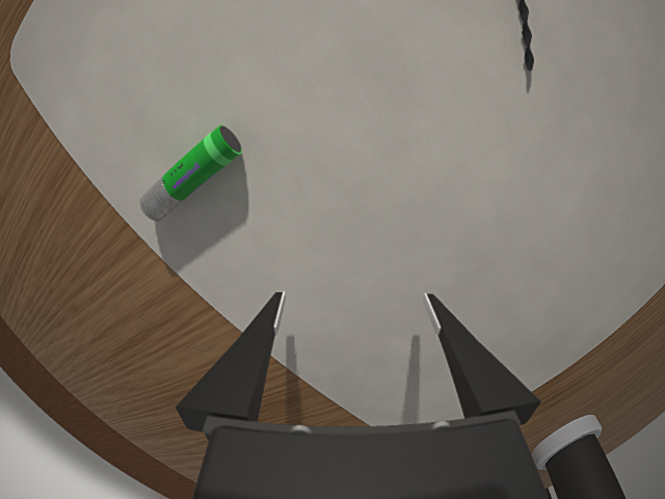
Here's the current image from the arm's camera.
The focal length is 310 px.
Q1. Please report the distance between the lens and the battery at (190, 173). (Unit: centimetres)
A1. Depth: 11 centimetres.

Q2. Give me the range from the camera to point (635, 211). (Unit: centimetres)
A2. 12 centimetres, roughly.

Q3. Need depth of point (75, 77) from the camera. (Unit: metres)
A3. Around 0.10 metres.

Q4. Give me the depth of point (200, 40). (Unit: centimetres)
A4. 10 centimetres from the camera.

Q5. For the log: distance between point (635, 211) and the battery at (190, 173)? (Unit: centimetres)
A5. 24 centimetres

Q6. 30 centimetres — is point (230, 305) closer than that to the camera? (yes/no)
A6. Yes

